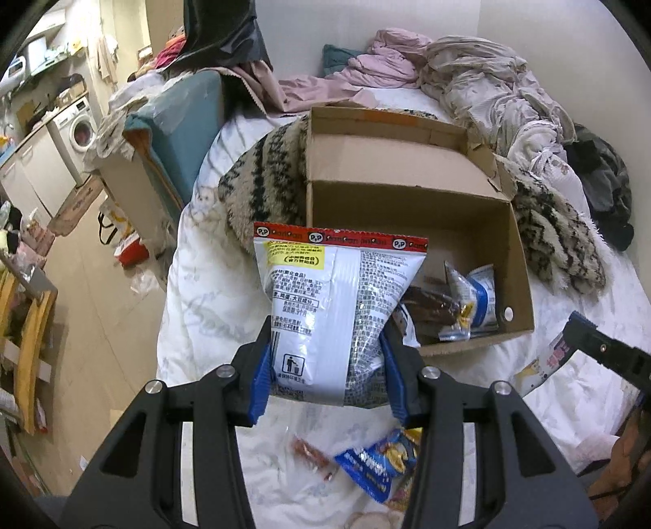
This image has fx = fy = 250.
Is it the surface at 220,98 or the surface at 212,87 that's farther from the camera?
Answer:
surface at 220,98
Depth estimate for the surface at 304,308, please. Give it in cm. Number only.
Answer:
9.8
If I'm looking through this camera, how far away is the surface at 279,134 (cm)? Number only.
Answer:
35.6
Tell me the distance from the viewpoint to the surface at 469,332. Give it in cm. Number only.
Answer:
26.6
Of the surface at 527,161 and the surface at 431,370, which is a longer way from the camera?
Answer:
surface at 527,161
